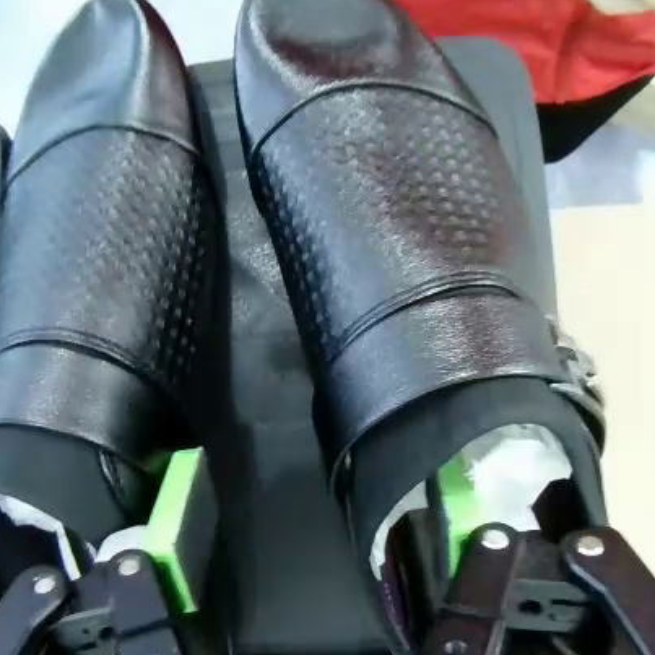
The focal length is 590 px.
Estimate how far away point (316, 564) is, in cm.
22.1
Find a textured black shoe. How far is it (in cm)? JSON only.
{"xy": [387, 190], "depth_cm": 15.6}
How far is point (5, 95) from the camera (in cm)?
152.8
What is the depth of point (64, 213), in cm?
16.8
